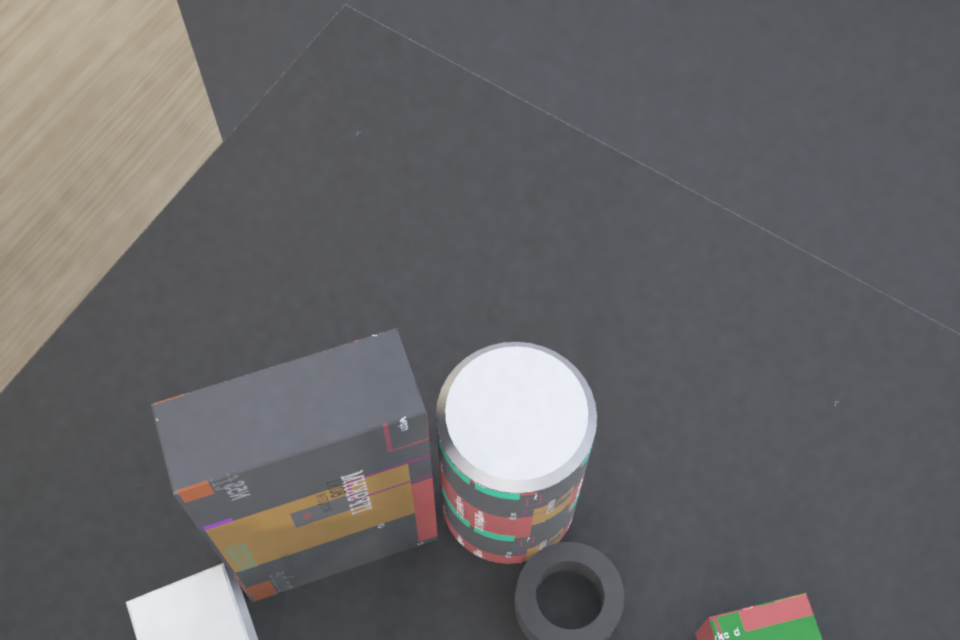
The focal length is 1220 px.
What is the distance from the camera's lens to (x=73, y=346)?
64.1 centimetres

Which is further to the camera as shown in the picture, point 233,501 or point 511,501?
point 511,501

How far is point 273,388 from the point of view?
445 millimetres

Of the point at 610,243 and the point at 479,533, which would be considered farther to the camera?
the point at 610,243

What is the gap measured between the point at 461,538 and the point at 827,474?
18.8cm

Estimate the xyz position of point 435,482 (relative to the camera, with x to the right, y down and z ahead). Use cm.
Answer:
(-2.2, 8.1, 61.1)

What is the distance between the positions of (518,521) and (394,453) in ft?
0.269

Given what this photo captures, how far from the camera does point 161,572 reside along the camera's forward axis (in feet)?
1.936

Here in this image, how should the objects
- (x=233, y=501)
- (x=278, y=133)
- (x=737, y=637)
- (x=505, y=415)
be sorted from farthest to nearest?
(x=278, y=133) > (x=737, y=637) > (x=505, y=415) > (x=233, y=501)

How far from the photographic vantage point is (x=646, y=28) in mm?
1716

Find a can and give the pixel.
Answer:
(513,449)

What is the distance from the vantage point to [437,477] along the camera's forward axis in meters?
0.612

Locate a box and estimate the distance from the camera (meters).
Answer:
(305, 464), 0.446 meters

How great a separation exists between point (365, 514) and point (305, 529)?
2.7cm

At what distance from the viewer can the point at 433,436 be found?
621 mm

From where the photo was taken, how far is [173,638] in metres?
0.532

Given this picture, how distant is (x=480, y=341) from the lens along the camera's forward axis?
25.35 inches

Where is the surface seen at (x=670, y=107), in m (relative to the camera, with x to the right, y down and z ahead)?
(0.259, -0.289, 1.659)

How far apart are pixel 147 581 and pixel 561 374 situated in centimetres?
23.5
